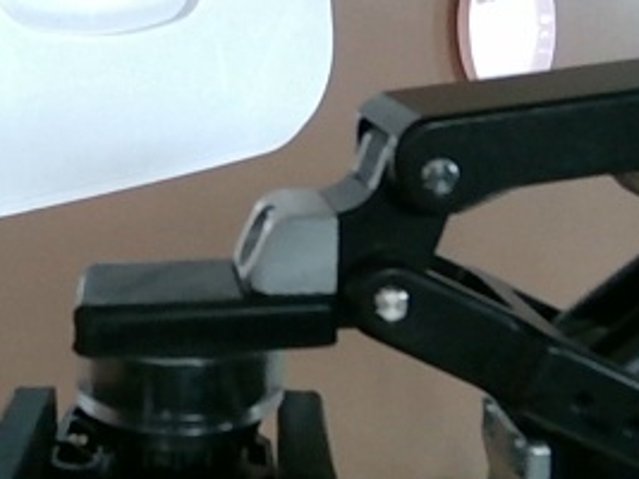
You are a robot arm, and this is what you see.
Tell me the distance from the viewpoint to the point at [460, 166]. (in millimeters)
133

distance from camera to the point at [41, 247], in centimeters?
56.4

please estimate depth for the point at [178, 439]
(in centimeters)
13.6

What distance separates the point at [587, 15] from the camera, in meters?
1.143

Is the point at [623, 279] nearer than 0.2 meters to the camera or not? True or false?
true

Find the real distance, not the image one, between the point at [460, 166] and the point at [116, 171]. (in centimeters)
29.9

